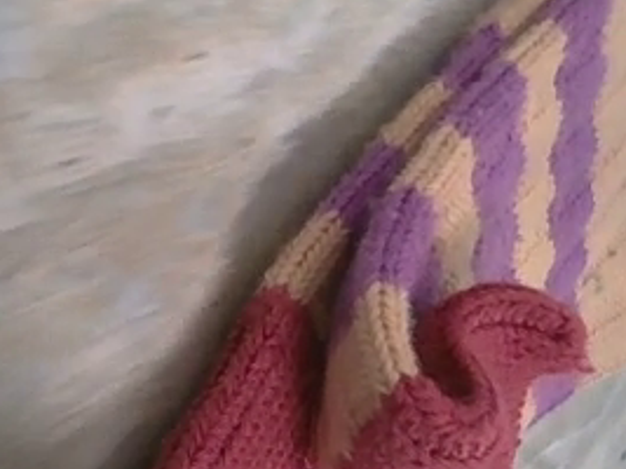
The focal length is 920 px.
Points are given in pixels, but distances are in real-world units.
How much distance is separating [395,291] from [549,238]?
0.170 ft

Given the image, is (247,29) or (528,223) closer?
(247,29)

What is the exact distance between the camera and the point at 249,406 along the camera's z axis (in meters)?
0.092

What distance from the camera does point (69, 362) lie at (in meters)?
0.078

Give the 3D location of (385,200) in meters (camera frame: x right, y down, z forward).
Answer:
(0.007, -0.003, 0.099)

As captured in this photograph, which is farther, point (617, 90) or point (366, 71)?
point (617, 90)

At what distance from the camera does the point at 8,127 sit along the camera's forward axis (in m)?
0.064

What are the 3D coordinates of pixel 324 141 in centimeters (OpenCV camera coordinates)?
(0.1, -1.0, 9.9)

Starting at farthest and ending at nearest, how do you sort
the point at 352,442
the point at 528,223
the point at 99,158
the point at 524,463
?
the point at 524,463, the point at 528,223, the point at 352,442, the point at 99,158

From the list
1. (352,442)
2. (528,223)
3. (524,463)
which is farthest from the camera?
(524,463)

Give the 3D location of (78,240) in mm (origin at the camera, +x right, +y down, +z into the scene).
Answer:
(-19, 0, 74)

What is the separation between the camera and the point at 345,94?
0.326 ft

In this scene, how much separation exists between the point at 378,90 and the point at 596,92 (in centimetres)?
4.2

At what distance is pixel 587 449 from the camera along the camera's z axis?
0.256 metres

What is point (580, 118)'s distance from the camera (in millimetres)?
132

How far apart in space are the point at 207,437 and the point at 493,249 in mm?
50

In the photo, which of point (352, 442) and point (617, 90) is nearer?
point (352, 442)

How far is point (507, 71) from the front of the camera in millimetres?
110

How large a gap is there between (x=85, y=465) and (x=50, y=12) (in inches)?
1.69

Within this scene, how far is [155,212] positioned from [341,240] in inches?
0.98

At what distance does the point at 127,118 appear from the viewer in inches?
2.91

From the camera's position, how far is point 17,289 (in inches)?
2.75

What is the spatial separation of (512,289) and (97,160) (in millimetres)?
54
